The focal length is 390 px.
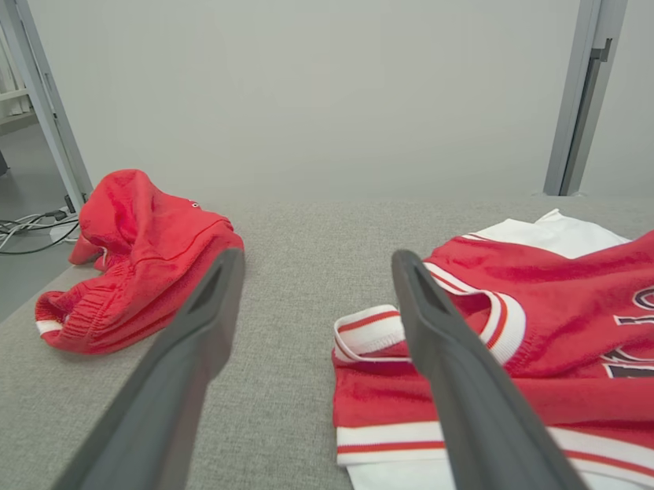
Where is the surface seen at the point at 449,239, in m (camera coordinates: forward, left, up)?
(0.351, -0.111, 0.005)

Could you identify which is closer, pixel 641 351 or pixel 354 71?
pixel 641 351

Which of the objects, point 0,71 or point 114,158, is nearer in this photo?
point 114,158

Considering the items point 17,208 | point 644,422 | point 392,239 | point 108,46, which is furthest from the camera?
point 17,208

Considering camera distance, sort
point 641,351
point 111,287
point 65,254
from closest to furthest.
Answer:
point 641,351, point 111,287, point 65,254

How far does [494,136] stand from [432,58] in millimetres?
175

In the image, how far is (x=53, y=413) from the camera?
23.2 centimetres

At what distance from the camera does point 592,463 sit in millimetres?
167

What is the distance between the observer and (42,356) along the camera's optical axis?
0.278m

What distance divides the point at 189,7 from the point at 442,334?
0.773m

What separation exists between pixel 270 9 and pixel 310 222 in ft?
1.465

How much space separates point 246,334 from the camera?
268mm

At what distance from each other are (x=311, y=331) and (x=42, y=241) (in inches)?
51.92

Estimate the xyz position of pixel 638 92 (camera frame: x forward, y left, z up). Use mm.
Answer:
(599, -505, 248)

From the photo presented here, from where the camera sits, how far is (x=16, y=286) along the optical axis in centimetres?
103.4

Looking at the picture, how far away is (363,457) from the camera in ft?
0.611

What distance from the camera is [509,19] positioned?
0.581m

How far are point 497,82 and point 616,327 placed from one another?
54.1 centimetres

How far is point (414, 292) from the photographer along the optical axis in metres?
0.088

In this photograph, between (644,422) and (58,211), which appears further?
(58,211)

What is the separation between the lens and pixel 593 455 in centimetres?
16.8

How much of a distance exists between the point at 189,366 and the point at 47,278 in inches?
48.64

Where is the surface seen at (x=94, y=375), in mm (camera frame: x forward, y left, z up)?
(253, 152, -86)
